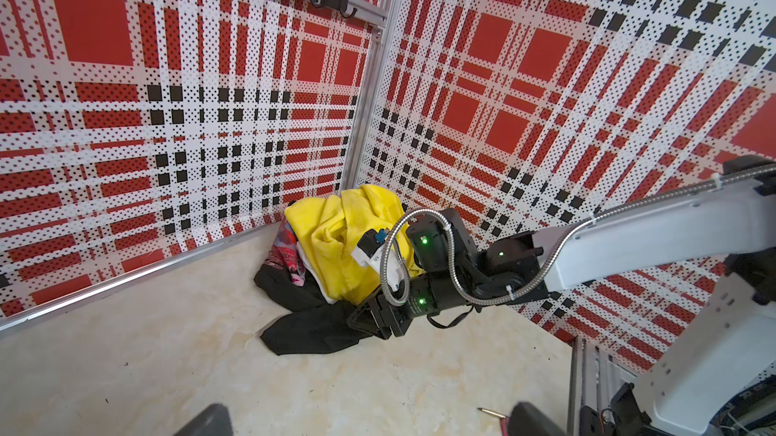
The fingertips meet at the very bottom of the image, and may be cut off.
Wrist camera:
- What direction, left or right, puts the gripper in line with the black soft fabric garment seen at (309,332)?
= left
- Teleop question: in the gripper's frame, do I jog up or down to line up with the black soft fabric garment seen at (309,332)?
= down
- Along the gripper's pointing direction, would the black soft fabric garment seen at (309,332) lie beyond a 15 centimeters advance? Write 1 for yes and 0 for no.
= 1
